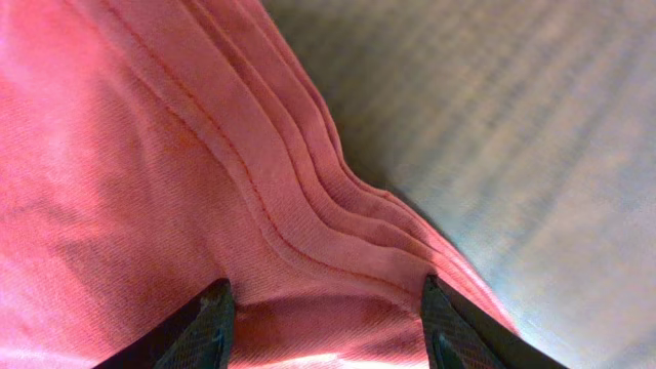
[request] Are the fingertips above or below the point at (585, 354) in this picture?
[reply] above
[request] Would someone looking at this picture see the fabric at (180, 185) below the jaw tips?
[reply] no
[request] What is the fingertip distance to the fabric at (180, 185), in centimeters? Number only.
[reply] 5.2
